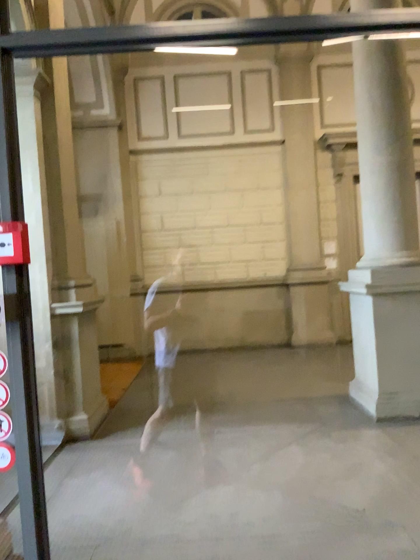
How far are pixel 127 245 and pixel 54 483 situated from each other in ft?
8.97

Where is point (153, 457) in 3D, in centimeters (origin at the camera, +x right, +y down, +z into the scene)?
(-48, 150, 390)

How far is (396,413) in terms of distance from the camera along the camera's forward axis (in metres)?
4.34

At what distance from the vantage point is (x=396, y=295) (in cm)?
444

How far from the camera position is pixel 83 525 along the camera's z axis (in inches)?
116

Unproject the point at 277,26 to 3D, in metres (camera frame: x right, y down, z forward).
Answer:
(0.22, -0.84, 1.55)

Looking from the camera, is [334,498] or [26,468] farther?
[334,498]

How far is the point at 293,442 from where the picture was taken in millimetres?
3947

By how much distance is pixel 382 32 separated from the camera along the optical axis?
5.10ft

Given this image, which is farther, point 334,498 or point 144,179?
point 334,498

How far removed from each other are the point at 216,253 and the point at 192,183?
0.82 feet

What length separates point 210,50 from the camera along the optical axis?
1599mm

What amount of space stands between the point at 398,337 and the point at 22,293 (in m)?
3.83

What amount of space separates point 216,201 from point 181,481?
8.41 ft

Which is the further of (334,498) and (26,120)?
(334,498)

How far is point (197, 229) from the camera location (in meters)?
1.58

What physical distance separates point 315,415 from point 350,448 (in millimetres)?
747

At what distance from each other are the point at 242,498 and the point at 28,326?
2168 mm

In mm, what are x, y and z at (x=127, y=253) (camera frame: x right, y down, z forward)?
(-290, -85, 1611)

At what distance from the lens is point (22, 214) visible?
5.12 feet

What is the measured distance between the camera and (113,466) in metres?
3.77
